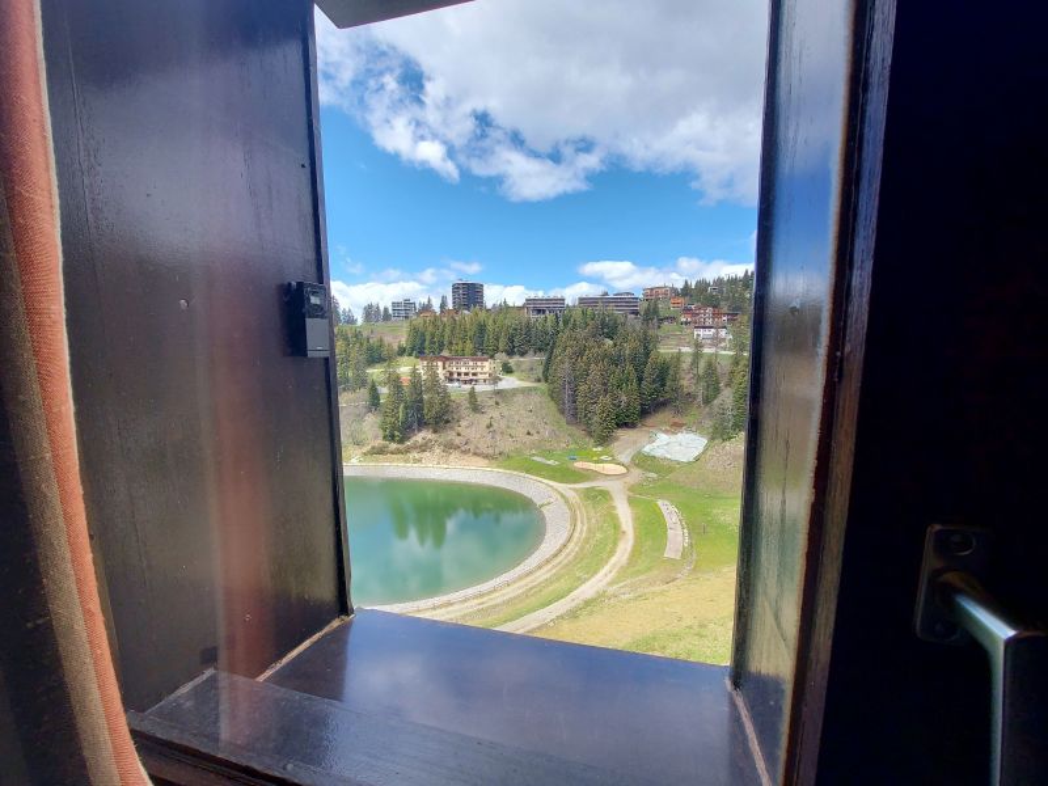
Say the depth of the black window lock. Give it in inches. A rough figure will do. Format: JSON
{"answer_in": 21}
Compute the real length of the black window lock. Give it in inches. A rough figure will do. Format: JSON
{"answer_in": 3}
4 in: is the black window lock wider than that? Format: JSON
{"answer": false}
